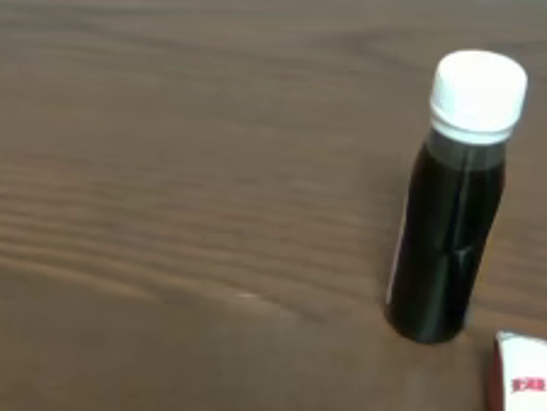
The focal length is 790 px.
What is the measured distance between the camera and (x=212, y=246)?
363 millimetres

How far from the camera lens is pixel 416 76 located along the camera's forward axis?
489 millimetres

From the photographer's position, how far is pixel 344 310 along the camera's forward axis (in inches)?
13.17

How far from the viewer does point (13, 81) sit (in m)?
0.471

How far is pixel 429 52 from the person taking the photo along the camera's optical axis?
0.515 m

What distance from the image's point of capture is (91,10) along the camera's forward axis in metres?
0.550

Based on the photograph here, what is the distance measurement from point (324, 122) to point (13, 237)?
0.597 ft

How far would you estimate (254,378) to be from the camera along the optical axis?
304 mm

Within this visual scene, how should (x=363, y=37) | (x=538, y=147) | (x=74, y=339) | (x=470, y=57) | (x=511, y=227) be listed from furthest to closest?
(x=363, y=37), (x=538, y=147), (x=511, y=227), (x=74, y=339), (x=470, y=57)

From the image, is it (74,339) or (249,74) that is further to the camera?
(249,74)

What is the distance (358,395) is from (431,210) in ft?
0.246

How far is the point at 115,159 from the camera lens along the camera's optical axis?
0.413 m

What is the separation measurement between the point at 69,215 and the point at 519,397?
218 millimetres

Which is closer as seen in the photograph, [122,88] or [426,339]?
[426,339]

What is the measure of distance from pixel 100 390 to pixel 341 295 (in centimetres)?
10.9

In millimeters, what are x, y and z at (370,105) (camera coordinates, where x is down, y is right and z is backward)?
(-58, 55, -463)

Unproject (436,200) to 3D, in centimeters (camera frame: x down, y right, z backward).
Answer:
(-0.2, 5.6, -28.3)

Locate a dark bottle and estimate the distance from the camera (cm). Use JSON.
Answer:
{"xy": [458, 198], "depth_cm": 27.8}
